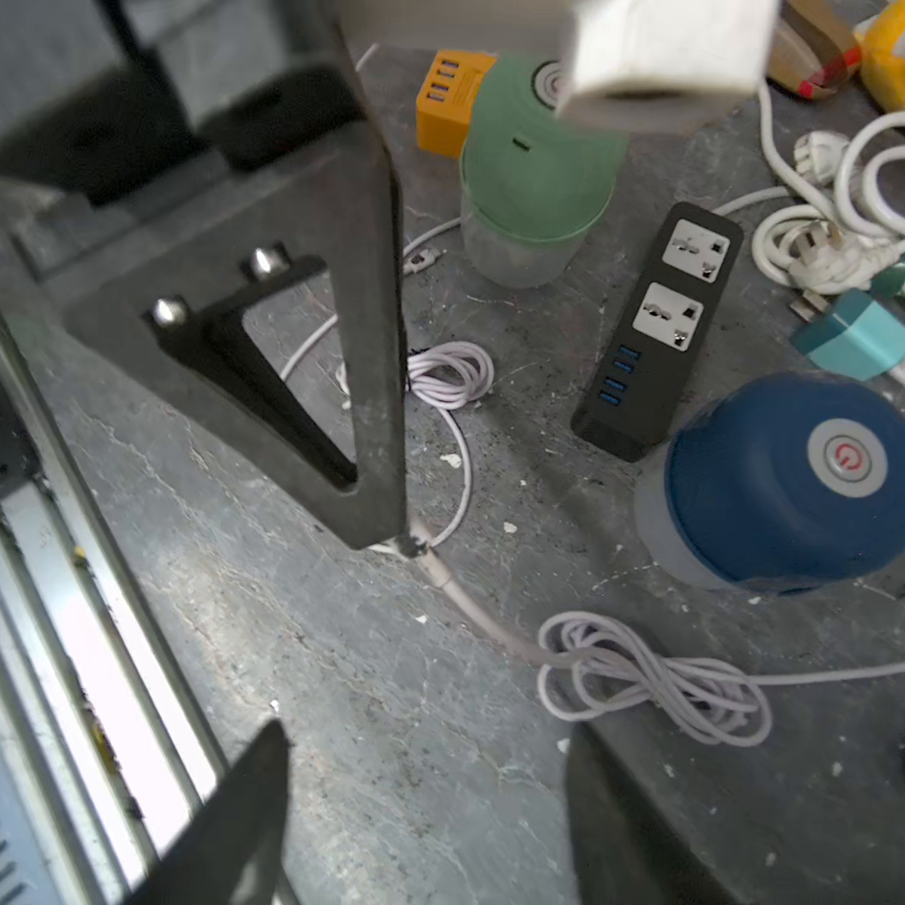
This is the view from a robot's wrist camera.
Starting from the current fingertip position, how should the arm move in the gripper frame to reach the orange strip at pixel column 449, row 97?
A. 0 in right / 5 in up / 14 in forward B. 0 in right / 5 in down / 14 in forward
A.

